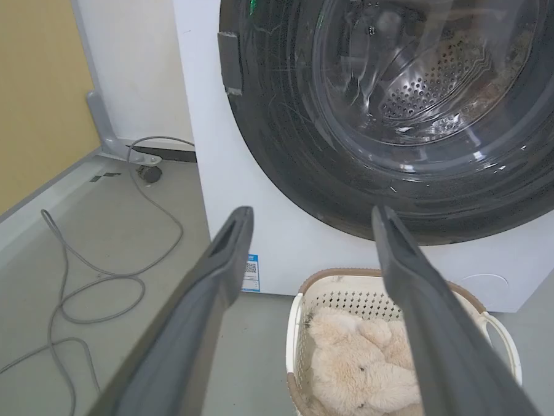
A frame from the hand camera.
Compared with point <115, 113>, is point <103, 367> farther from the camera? No
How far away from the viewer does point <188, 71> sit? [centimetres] Roughly 35.9 cm
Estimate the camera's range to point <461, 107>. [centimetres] Roughly 36.9 cm
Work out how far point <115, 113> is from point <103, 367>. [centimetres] Roughly 77.4 cm
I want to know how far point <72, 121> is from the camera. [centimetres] Roughly 88.5 cm
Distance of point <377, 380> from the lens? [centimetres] Roughly 36.9 cm
